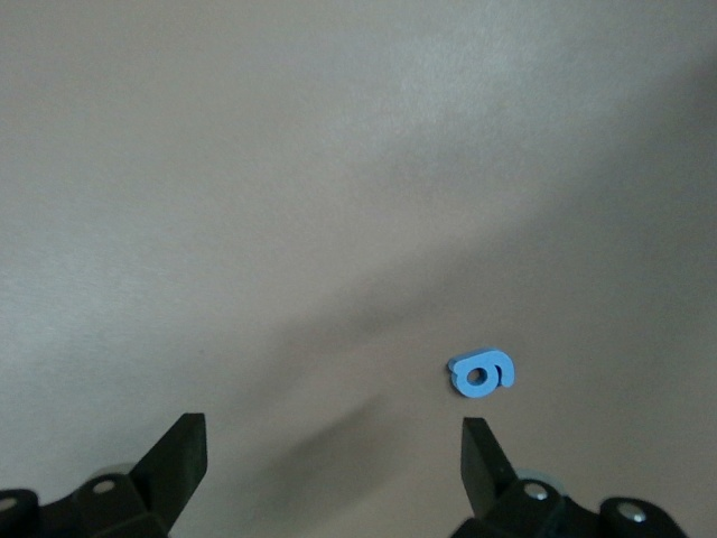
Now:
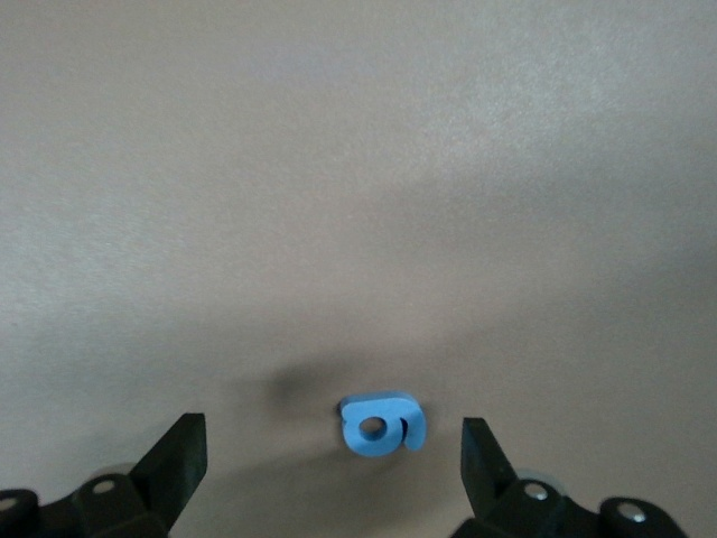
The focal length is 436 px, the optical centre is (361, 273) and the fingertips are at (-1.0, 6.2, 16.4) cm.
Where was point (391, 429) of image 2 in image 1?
[490, 374]
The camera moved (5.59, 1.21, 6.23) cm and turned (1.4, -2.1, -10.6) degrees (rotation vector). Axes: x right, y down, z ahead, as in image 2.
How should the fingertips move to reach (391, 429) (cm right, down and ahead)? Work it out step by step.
In image 1: (490, 374)
Lens distortion: small
Corrected for the turn = (490, 374) rotated by (-1.4, 2.1, 10.6) degrees = (486, 410)
Parallax in x = 486 - 391 = 95 px
Pixels from centre = 486 - 361 = 125 px
Depth = (focal length × move right - pixels from centre × move ahead) / parallax = (436 × 5.59 - 125 × 6.23) / 95 = (2437.24 - 778.75) / 95 = 1658.49 / 95 = 17.5 cm
Right of the camera = (x - centre x) × depth / focal length = (391 - 361) × 17.5 / 436 = 1.2 cm
Down from the camera = (y - centre y) × depth / focal length = (429 - 273) × 17.5 / 436 = 6.3 cm
Offset = (right, down, depth) - fingertips = (1.2, 6.3, 17.5) - (-1.0, 6.2, 16.4) = (2.2, 0.1, 1.1) cm
Between the fingers? maybe
